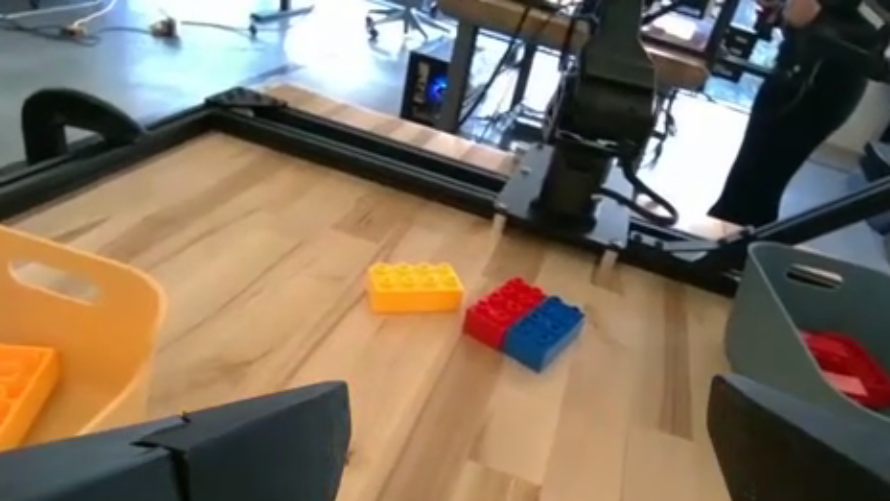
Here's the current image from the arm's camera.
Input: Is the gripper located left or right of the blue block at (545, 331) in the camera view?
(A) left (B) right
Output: (A) left
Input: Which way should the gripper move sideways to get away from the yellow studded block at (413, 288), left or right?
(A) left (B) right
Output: (B) right
